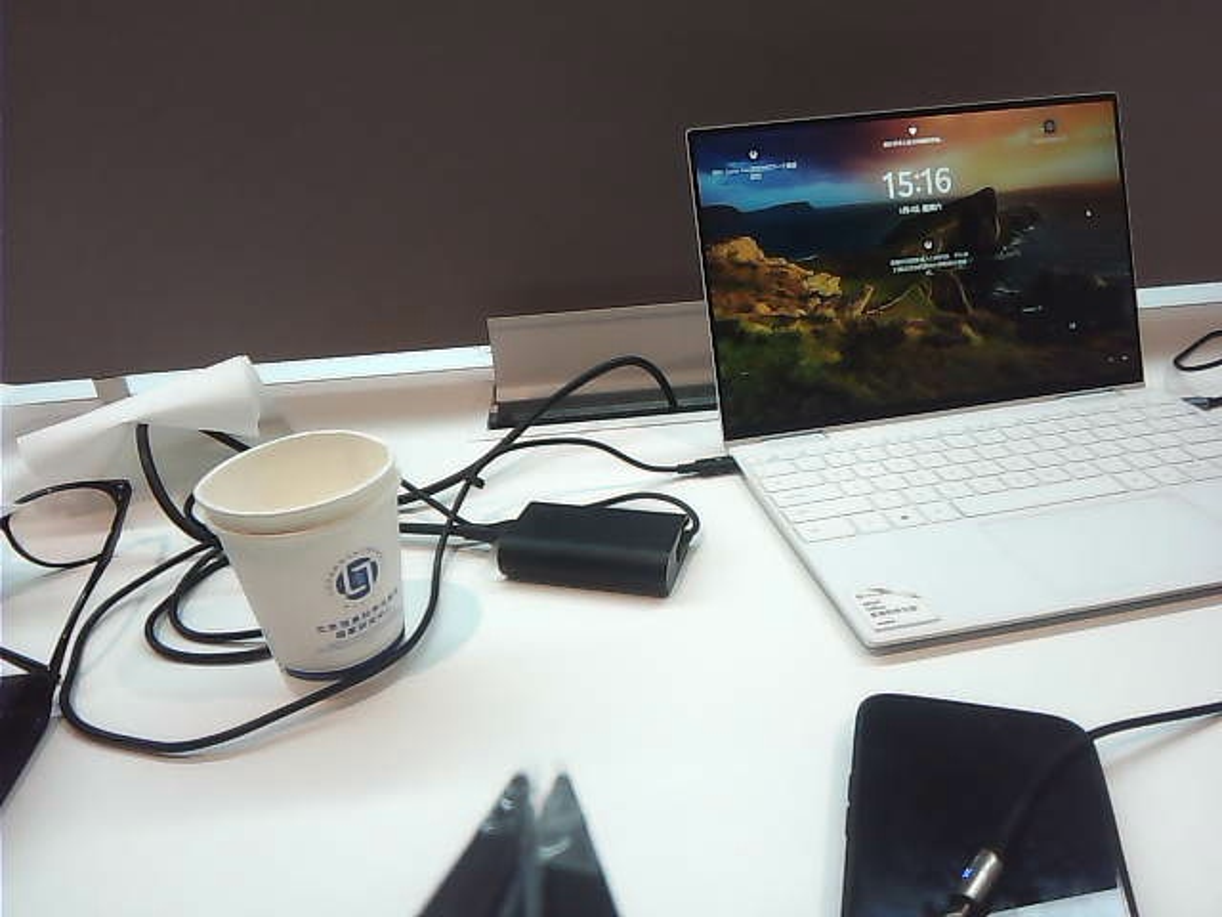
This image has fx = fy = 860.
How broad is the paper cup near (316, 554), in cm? ~6.6 cm
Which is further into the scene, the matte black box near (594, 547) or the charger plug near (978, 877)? the matte black box
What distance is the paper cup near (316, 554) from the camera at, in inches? ~13.0 in
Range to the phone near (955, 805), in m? ~0.283 m
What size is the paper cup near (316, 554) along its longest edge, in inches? ~4.0 in
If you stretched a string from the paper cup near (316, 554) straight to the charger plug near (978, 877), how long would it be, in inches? ~9.8 in
